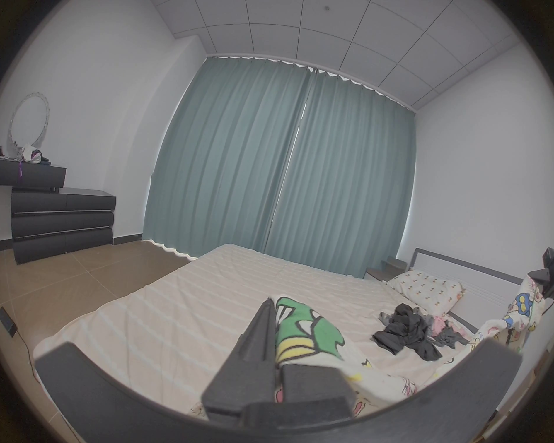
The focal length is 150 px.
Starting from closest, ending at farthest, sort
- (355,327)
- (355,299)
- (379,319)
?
(355,327) → (379,319) → (355,299)

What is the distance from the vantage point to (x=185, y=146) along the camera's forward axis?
158.2cm

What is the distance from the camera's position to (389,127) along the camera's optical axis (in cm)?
153.6

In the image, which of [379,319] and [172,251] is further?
[172,251]

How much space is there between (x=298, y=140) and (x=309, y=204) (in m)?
0.73

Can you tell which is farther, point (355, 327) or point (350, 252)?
point (350, 252)

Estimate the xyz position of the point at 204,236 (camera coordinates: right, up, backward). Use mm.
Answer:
(-845, -176, -1649)

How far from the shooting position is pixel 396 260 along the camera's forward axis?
5.104 feet

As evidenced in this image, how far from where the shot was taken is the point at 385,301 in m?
0.86

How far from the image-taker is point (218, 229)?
1.64 m

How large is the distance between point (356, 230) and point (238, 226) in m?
1.33

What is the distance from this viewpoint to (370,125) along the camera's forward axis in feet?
5.06

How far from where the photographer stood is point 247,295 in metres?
0.65

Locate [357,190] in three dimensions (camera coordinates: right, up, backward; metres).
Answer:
(0.913, 0.354, -1.586)

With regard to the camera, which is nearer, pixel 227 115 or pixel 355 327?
pixel 355 327

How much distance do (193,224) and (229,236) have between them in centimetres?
48.2

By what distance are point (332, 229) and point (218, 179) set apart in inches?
54.40

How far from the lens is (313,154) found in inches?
61.88

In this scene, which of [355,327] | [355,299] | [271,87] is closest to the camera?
[355,327]

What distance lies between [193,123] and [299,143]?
1.36 metres

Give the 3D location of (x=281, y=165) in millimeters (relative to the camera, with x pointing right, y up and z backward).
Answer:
(54, 602, -1583)

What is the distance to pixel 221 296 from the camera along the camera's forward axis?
587 millimetres

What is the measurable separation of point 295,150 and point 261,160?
386 mm
